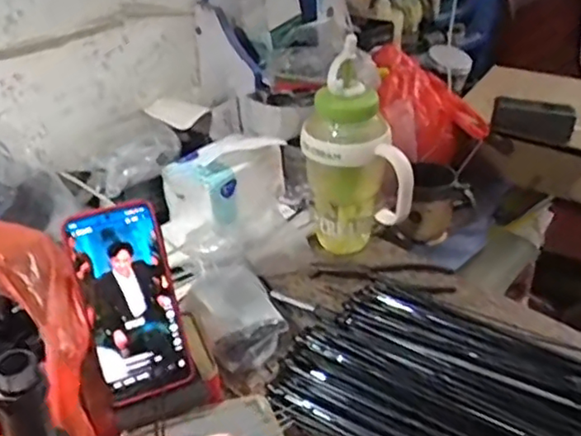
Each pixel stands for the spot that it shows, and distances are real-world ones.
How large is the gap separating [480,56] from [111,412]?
1.205 meters

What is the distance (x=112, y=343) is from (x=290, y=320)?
0.751 feet

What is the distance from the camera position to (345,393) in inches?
23.17

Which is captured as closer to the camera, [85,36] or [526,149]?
[85,36]

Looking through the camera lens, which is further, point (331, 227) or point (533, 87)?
point (533, 87)

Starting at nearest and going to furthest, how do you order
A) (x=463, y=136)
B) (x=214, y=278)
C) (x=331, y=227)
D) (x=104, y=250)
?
(x=104, y=250), (x=214, y=278), (x=331, y=227), (x=463, y=136)

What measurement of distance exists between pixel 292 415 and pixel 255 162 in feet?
1.210

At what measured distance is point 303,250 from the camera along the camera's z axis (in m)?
0.812

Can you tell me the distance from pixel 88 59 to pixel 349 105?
39.1 cm

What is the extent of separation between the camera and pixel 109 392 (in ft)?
1.758

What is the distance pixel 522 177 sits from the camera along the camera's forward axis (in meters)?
1.125

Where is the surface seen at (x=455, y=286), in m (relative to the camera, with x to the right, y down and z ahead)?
(0.202, 0.084, 0.760)

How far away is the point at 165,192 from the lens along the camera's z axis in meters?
0.850

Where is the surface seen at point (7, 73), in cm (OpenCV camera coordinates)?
(-35.6, -18.1, 79.2)

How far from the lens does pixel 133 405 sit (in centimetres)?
54.4

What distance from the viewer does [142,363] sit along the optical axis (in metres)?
0.543

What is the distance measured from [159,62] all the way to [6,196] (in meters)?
0.337

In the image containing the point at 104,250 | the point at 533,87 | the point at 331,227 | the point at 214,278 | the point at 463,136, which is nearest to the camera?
the point at 104,250

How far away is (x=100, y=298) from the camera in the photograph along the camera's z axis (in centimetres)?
53.2

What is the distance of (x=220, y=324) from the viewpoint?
0.637 metres

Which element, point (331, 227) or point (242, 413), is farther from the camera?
point (331, 227)

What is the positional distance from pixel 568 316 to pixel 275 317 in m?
1.160

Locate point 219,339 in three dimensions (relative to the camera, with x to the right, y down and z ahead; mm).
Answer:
(-70, 122, 627)
